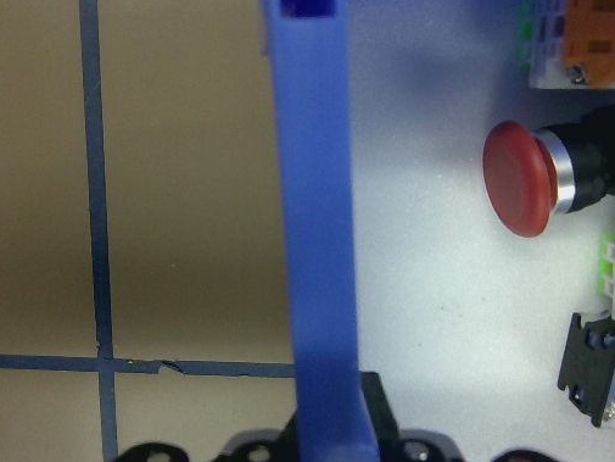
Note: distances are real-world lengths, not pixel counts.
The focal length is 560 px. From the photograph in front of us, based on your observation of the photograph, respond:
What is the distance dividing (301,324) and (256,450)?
0.125 feet

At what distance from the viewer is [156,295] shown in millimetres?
356

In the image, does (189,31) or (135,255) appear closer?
(189,31)

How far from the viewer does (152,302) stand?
35.8 cm

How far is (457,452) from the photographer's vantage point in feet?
0.39

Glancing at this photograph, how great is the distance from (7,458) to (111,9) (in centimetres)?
30.4

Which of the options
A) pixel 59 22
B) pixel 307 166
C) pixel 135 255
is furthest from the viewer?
pixel 135 255

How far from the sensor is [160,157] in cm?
33.3

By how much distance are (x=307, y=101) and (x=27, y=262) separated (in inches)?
12.52

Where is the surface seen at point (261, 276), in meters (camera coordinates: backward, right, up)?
(-0.354, -0.029, -0.028)

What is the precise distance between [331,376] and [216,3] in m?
0.27

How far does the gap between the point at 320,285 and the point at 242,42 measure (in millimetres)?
253

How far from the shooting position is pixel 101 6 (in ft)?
1.01

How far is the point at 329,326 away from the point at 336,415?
1.8cm

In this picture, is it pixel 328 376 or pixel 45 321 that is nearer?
pixel 328 376

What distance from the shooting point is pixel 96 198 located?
0.34 metres

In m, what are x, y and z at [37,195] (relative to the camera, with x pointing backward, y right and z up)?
(-0.337, -0.163, 0.021)

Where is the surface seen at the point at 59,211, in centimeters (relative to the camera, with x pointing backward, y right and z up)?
(-34.0, -15.1, 1.2)

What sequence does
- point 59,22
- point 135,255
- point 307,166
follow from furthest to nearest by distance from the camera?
point 135,255 → point 59,22 → point 307,166

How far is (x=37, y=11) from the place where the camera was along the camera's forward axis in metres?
0.31

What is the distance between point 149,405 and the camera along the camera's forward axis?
377 mm

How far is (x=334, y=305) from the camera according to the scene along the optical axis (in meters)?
0.10

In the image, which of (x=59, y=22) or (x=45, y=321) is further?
(x=45, y=321)
